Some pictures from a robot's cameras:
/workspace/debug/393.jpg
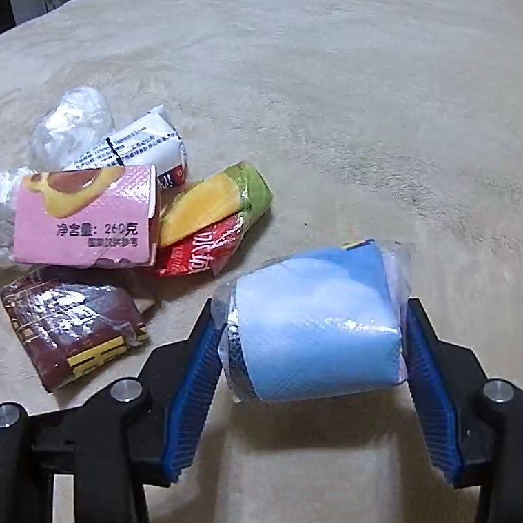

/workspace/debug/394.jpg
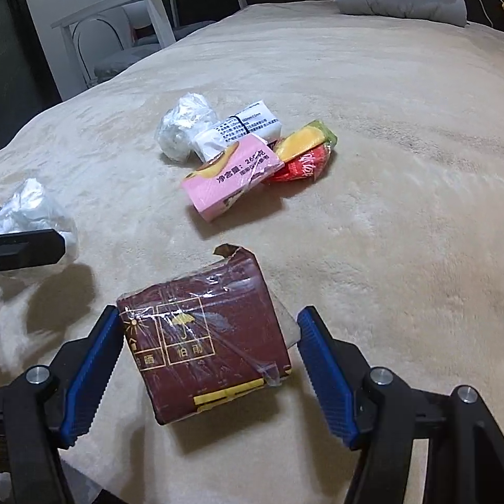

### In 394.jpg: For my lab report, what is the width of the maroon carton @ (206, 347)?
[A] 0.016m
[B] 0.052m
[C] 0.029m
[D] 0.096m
B

